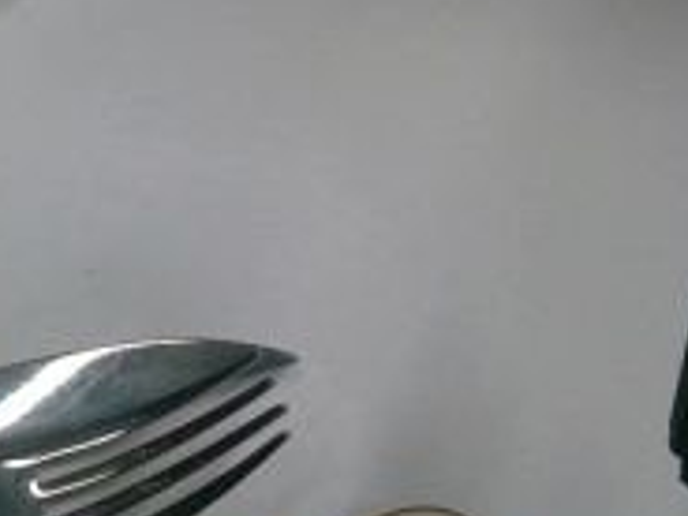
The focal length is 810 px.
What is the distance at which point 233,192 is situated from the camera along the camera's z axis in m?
0.183

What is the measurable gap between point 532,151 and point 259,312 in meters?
0.091

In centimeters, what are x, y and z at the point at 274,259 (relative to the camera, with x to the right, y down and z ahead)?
(-1.5, 0.0, 17.4)

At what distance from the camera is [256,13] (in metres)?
0.229

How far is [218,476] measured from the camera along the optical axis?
0.139 metres

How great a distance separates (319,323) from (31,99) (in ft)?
0.295

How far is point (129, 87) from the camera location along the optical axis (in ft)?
0.648

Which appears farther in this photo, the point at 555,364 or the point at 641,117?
the point at 641,117

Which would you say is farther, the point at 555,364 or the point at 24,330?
the point at 555,364

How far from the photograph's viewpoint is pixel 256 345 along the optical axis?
0.157 m

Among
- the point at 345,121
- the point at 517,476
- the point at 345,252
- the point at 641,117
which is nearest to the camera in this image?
the point at 517,476

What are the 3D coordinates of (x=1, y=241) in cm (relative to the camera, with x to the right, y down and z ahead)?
(-7.1, -0.3, 16.0)

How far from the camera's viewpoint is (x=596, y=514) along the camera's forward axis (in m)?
0.154

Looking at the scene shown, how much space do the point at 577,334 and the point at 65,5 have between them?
15.4cm

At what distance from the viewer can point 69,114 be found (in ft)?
0.614

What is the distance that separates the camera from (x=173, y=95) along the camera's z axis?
0.654 feet

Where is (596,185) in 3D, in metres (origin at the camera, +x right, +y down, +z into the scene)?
(0.061, -0.018, 0.213)

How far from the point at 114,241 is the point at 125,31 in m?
0.074

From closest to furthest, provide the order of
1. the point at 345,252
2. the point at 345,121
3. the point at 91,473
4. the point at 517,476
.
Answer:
the point at 91,473, the point at 517,476, the point at 345,252, the point at 345,121

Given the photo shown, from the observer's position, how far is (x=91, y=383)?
143 millimetres

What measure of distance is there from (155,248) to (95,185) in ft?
0.073

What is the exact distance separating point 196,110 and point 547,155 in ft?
0.293
